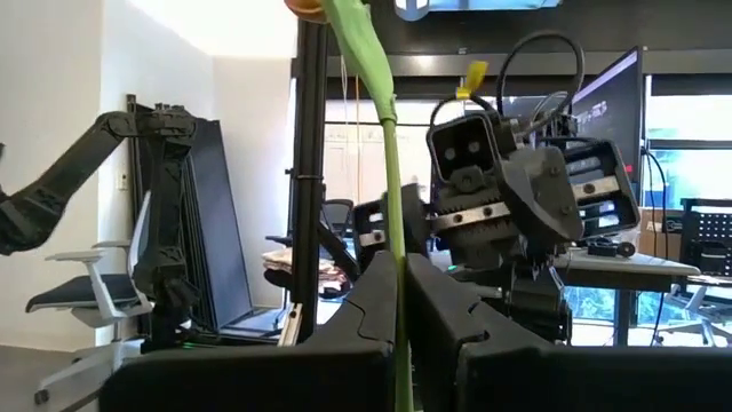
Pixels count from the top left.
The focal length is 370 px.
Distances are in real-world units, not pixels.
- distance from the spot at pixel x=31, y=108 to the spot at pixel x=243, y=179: 142.5 cm
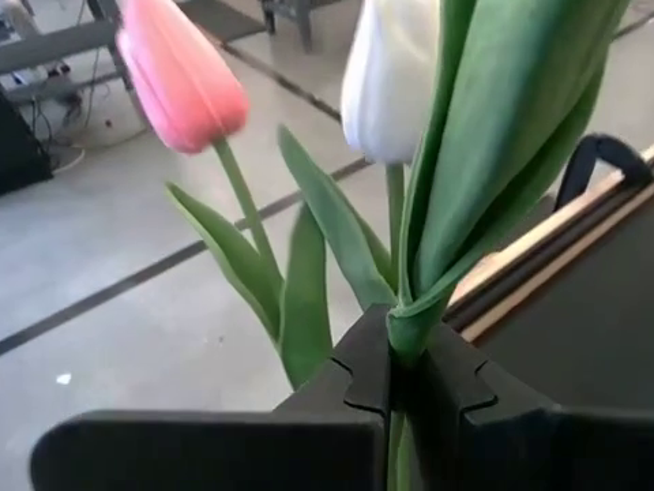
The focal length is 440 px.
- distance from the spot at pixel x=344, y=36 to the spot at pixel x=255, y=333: 287.5 cm
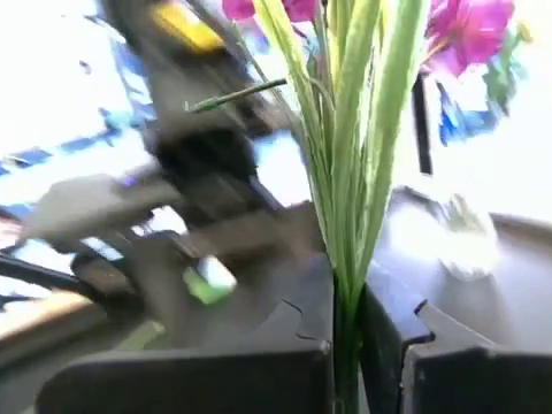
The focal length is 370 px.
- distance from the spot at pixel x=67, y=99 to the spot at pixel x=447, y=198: 278.9 cm
